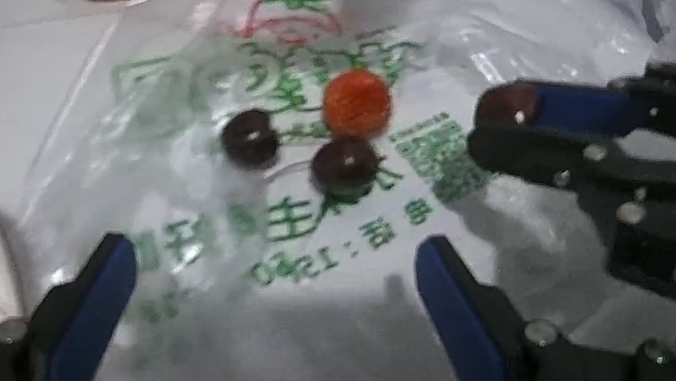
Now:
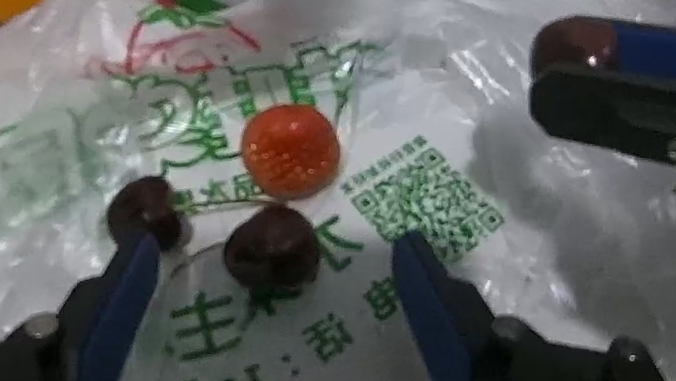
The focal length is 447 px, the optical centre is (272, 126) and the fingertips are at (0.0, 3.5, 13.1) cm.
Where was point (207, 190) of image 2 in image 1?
[291, 130]
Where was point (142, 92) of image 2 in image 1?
[244, 56]
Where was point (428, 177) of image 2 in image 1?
[449, 139]
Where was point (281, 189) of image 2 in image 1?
[348, 130]
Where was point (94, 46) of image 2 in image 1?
[227, 13]
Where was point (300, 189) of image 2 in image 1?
[362, 131]
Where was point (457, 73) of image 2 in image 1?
[474, 71]
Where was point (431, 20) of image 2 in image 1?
[459, 30]
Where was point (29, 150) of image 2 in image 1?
[160, 82]
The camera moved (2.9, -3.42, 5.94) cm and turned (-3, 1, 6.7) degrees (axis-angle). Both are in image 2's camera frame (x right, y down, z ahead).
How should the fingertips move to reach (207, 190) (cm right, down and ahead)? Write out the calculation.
Same point in image 1: (291, 130)
Lens distortion: small
With the camera's turn undone = (291, 130) rotated by (3, -1, -6.7) degrees = (282, 105)
Shift in y = 105 - 190 = -85 px
Pixels from centre = 105 - 126 = -21 px
Depth = (focal length * move down - pixels from centre * move ahead) / shift = (447 * (-3.42) - (-21) * 5.94) / (-85) = (-1528.74 - (-124.74)) / (-85) = -1404 / (-85) = 16.5 cm
Right of the camera = (x - centre x) * depth / focal length = (207 - 272) * 16.5 / 447 = -2.4 cm
Down from the camera = (y - centre y) * depth / focal length = (190 - 126) * 16.5 / 447 = 2.4 cm
Offset = (right, down, depth) - fingertips = (-2.4, 2.4, 16.5) - (0.0, 3.5, 13.1) = (-2.4, -1.1, 3.4) cm
Between the fingers? no
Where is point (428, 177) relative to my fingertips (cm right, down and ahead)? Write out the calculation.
Same point in image 1: (449, 139)
Lens distortion: small
With the camera's turn undone = (449, 139) rotated by (3, -1, -6.7) degrees = (439, 95)
Shift in y = 95 - 177 = -82 px
Pixels from centre = 95 - 126 = -31 px
Depth = (focal length * move down - pixels from centre * move ahead) / shift = (447 * (-3.42) - (-31) * 5.94) / (-82) = (-1528.74 - (-184.14)) / (-82) = -1344.6 / (-82) = 16.4 cm
Right of the camera ≈ 6.1 cm
Down from the camera ≈ 2.0 cm
Offset = (right, down, depth) - fingertips = (6.1, 2.0, 16.4) - (0.0, 3.5, 13.1) = (6.1, -1.5, 3.3) cm
Between the fingers? no
